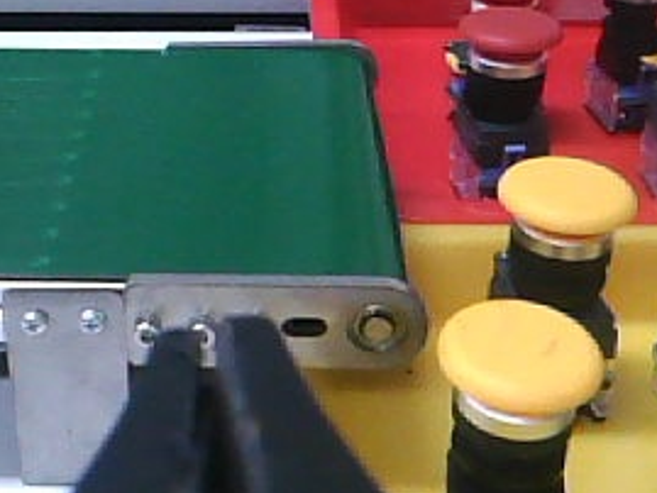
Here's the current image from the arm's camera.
Which would the camera see as farther away: the spot at pixel [519, 447] or the spot at pixel [289, 396]? Format: JSON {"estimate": "spot at pixel [519, 447]"}
How much distance separates the camera from the spot at pixel [84, 228]? In meters, please. Format: JSON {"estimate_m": 0.348}
Checking: how far is the spot at pixel [67, 460] from the spot at pixel [23, 10]? In meters, please. Format: JSON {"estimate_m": 0.341}
